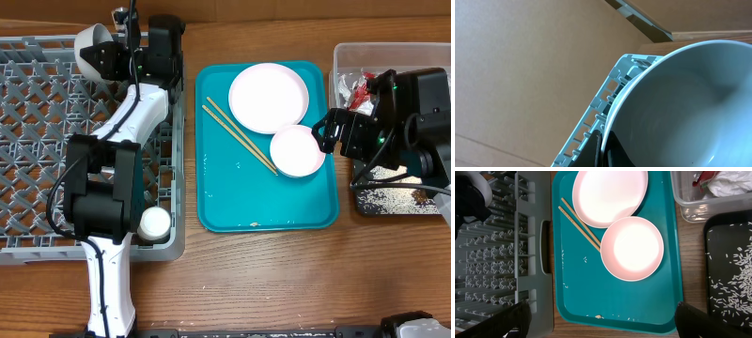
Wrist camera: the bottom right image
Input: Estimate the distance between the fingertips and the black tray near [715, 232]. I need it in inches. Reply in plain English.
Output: The Euclidean distance from the gripper fingertips to the black tray near [715, 232] is 10.4 inches.
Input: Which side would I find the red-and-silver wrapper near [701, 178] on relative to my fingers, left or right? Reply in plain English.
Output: Aligning the TCP with the red-and-silver wrapper near [701, 178] requires a shift to the right.
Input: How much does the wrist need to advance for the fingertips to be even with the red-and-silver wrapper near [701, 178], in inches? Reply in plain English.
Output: The approach depth from the fingertips to the red-and-silver wrapper near [701, 178] is about 6.6 inches.
